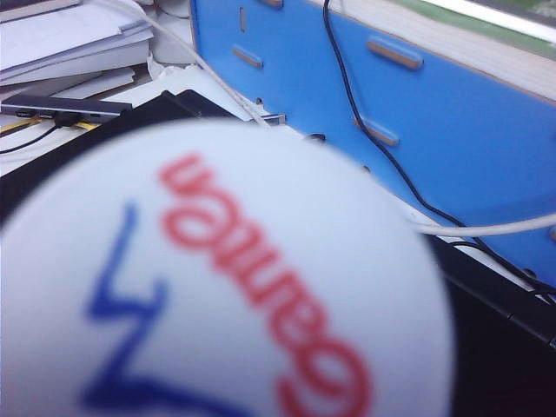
Guess how far point 421,66 is from the lens. Round it. The camera sees point 421,66 at a depth of 25 cm.
Can you tell if point 438,111 is closer to the camera than point 513,80? Reply YES or NO. NO
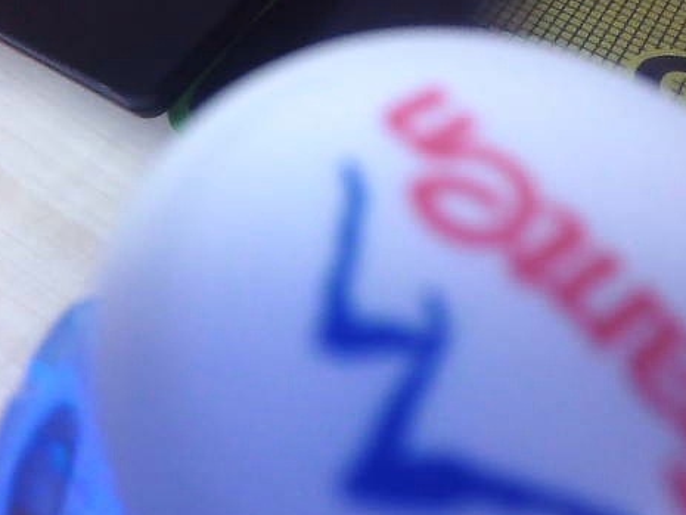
Guess how far point 77,27 is from the lens. Round it. The camera sees point 77,27 at a depth of 16 cm.
Can you tell if point 645,16 is closer to the camera than point 164,16? Reply YES or NO. NO
